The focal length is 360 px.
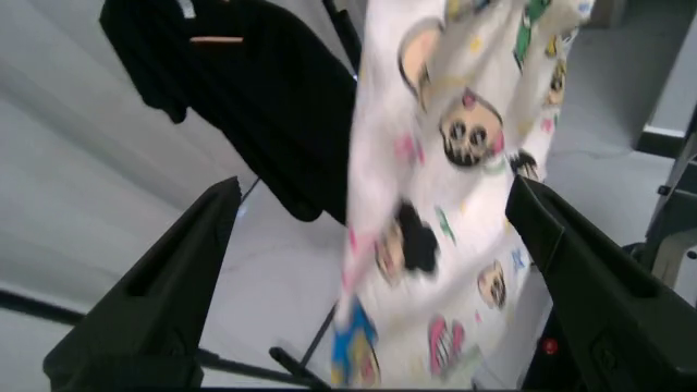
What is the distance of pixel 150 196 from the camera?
4.405 feet

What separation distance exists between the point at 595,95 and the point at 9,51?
1.781m

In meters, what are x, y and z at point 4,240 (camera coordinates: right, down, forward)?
(-1.017, 0.128, 1.027)

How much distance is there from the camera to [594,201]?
1.025m

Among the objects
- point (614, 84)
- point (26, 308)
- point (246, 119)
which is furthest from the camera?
point (614, 84)

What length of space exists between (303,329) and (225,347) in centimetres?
31.9

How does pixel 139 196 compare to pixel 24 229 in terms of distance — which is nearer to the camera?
pixel 24 229

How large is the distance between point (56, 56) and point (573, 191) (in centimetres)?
157.7

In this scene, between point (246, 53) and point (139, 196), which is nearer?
point (246, 53)

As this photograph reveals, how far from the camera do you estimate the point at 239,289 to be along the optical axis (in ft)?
4.609

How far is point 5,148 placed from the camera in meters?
0.968

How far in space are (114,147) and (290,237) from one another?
70.6cm

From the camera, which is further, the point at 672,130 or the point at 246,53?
the point at 672,130

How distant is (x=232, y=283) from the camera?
1.429 metres

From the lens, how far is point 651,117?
3.290 ft

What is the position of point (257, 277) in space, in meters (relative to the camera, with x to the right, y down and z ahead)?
(-0.357, 0.320, 1.400)

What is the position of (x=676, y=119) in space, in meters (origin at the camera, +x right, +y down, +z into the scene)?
(0.907, -0.215, 0.960)

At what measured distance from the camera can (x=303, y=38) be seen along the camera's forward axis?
525 mm

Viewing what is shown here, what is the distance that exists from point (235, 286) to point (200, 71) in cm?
106.0

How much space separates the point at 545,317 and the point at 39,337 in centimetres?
155.9

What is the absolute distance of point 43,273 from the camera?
112.5 cm

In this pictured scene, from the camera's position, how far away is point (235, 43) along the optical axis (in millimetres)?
517

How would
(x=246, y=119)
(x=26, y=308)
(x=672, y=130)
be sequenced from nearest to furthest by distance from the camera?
1. (x=26, y=308)
2. (x=246, y=119)
3. (x=672, y=130)
